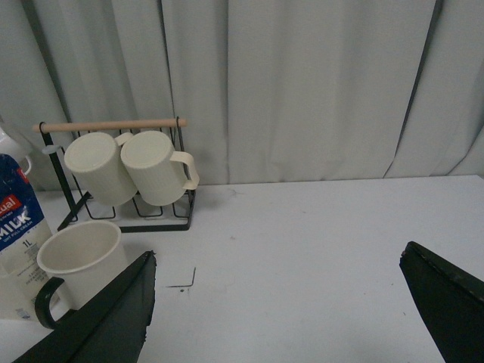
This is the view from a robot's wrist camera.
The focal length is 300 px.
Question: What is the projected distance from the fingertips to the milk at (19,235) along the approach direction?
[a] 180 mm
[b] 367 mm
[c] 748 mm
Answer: [a]

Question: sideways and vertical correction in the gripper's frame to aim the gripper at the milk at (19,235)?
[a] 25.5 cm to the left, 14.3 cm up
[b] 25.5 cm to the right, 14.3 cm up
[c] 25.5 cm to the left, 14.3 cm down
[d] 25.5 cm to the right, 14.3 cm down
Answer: [c]

